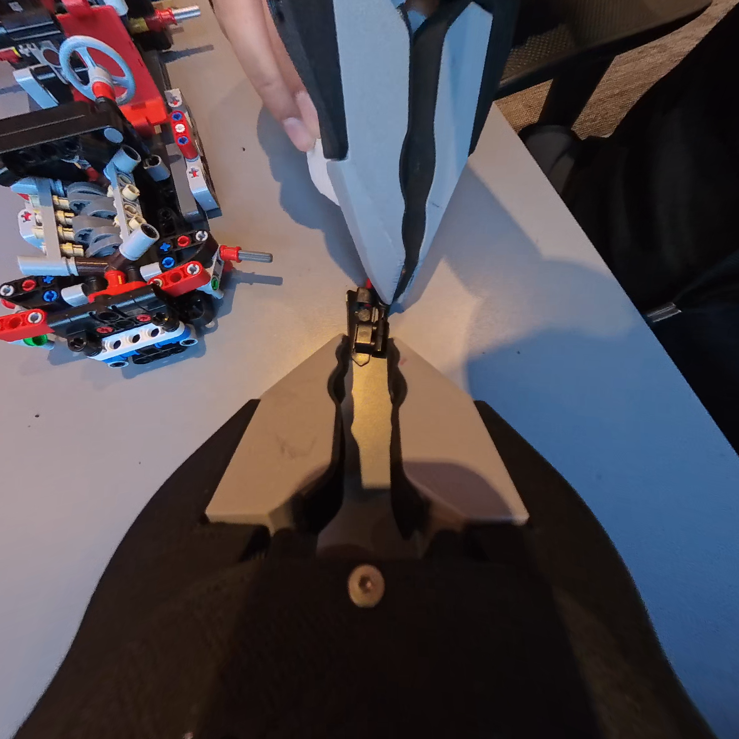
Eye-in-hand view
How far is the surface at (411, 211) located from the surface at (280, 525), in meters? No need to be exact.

0.12 meters

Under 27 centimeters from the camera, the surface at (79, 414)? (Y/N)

Y

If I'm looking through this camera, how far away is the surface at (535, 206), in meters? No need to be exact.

0.18 meters

